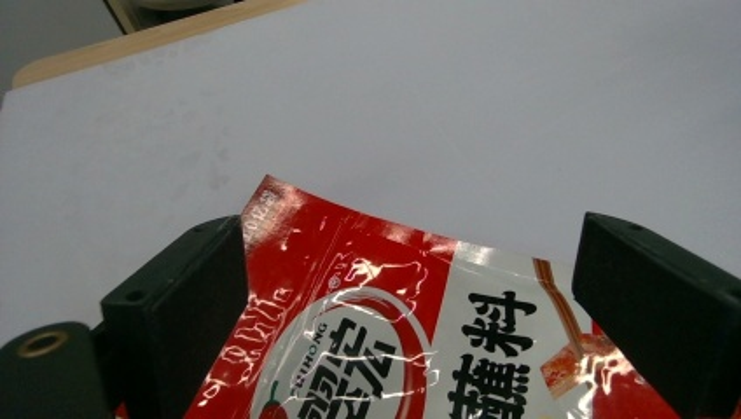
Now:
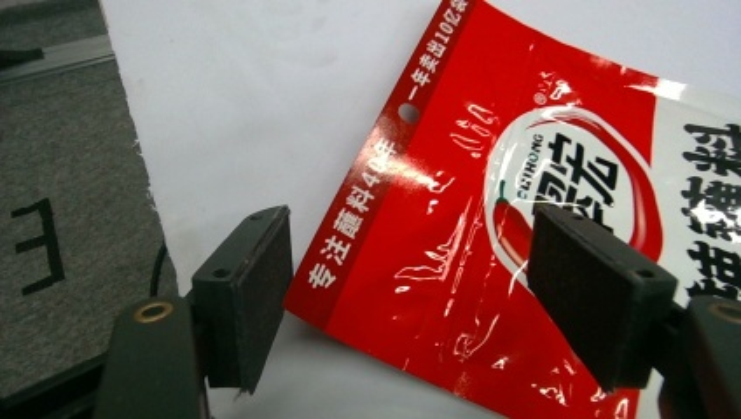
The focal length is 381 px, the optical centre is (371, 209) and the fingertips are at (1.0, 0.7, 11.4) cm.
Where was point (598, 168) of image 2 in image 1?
[374, 354]
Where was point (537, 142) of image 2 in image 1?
[320, 332]
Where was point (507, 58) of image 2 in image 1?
[308, 244]
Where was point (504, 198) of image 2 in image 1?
[274, 400]
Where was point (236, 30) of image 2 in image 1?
[95, 240]
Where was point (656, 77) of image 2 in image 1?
[456, 241]
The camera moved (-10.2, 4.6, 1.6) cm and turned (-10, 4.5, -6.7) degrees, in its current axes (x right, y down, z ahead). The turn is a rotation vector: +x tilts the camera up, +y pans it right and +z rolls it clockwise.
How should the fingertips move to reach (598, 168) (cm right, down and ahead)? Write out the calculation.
In image 1: (374, 354)
Lens distortion: small
With the camera's turn undone = (374, 354) rotated by (10, -4.5, 6.7) degrees = (332, 280)
Parallax in x = 332 − 598 = -266 px
Pixels from centre = 332 − 371 = -39 px
Depth = (focal length × move right − pixels from centre × move ahead) / parallax = (381 × (-10.2) − (-39) × 1.6) / (-266) = (-3886.2 − (-62.4)) / (-266) = -3823.8 / (-266) = 14.4 cm
Right of the camera = (x − centre x) × depth / focal length = (598 − 371) × 14.4 / 381 = 8.6 cm
Down from the camera = (y − centre y) × depth / focal length = (168 − 209) × 14.4 / 381 = -1.5 cm
From the fingertips = (right, down, depth) − fingertips = (8.6, -1.5, 14.4) − (1.0, 0.7, 11.4) = (7.6, -2.2, 3.0) cm
Would the fingertips close on that exact spot? no
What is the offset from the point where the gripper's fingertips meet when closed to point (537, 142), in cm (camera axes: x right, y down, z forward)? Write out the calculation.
In image 1: (320, 332)
Lens distortion: small
With the camera's turn undone = (320, 332) rotated by (10, -4.5, 6.7) degrees = (282, 255)
Parallax in x = 282 − 537 = -255 px
Pixels from centre = 282 − 371 = -89 px
Depth = (focal length × move right − pixels from centre × move ahead) / parallax = (381 × (-10.2) − (-89) × 1.6) / (-255) = (-3886.2 − (-142.4)) / (-255) = -3743.8 / (-255) = 14.7 cm
Right of the camera = (x − centre x) × depth / focal length = (537 − 371) × 14.7 / 381 = 6.4 cm
Down from the camera = (y − centre y) × depth / focal length = (142 − 209) × 14.7 / 381 = -2.6 cm
From the fingertips = (right, down, depth) − fingertips = (6.4, -2.6, 14.7) − (1.0, 0.7, 11.4) = (5.4, -3.3, 3.3) cm
Would the fingertips close on that exact spot? no
